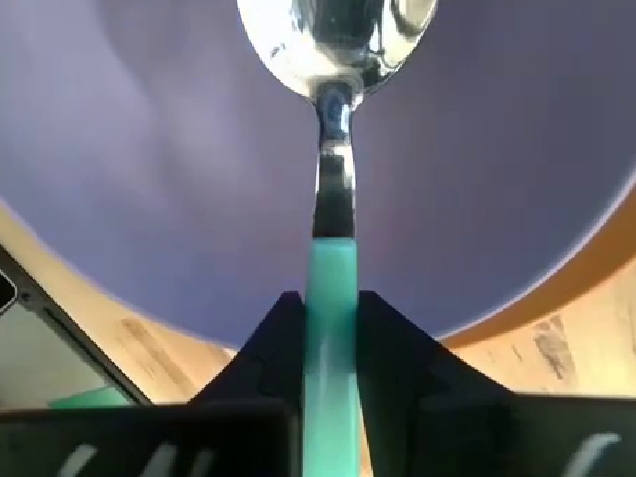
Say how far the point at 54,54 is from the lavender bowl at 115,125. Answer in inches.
1 in
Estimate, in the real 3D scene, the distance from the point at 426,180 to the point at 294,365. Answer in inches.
3 in
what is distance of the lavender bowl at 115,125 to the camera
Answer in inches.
5 in
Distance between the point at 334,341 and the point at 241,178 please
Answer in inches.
3 in
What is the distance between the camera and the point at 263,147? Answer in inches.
5 in
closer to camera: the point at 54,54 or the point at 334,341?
The point at 334,341
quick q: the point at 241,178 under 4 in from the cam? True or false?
False
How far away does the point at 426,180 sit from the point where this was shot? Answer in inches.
5 in
